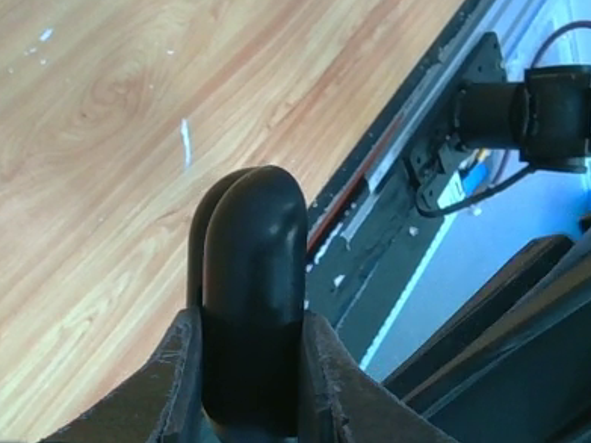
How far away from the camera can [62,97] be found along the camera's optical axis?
33.5 centimetres

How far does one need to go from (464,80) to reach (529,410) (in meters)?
0.554

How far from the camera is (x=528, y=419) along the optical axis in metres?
0.127

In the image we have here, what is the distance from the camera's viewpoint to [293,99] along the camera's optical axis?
471 millimetres

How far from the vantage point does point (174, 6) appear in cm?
38.4

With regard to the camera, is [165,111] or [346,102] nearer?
[165,111]

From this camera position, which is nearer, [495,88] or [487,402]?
[487,402]

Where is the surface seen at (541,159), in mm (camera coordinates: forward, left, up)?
(577, -211, 53)

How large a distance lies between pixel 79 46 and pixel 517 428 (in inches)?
11.59

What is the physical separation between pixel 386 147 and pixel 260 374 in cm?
45.4

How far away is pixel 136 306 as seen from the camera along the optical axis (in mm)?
385

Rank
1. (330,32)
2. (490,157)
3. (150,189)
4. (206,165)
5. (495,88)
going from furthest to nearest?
(490,157), (495,88), (330,32), (206,165), (150,189)

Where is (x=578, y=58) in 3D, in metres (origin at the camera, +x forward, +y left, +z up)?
(0.892, -0.373, 0.216)

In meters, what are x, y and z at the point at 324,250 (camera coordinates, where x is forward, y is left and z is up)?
(0.519, -0.022, -0.023)

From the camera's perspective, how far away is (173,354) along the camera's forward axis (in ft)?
0.377

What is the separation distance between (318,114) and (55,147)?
218 mm

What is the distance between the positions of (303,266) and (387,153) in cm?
44.3

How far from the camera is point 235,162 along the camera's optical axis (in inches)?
17.06

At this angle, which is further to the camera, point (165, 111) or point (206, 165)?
point (206, 165)

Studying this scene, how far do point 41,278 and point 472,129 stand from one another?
429mm

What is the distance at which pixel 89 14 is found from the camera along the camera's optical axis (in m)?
0.342

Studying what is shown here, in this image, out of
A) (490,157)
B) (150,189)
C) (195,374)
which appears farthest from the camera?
(490,157)

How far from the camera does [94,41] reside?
0.346m
